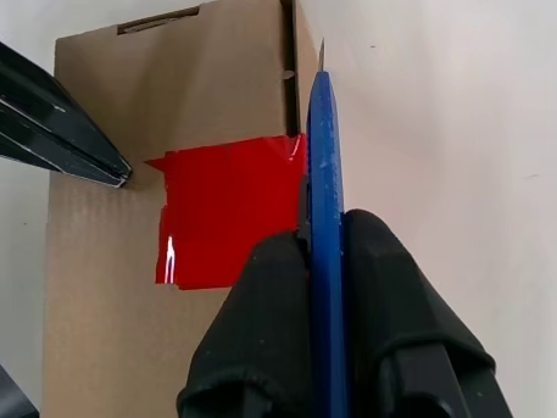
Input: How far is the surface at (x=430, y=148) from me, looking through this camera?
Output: Roughly 20.4 cm.
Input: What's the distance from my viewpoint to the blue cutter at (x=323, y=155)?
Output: 9.1 cm.
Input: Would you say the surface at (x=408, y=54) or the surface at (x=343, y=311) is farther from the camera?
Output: I think the surface at (x=408, y=54).
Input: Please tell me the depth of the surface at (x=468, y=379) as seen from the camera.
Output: The surface at (x=468, y=379) sits about 6.0 cm away.
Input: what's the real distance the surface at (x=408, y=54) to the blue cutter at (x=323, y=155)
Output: Roughly 14.5 cm in a straight line.
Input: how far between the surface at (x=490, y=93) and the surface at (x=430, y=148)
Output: They're about 3.4 cm apart.
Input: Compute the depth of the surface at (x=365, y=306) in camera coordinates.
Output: Estimated at 6.7 cm.
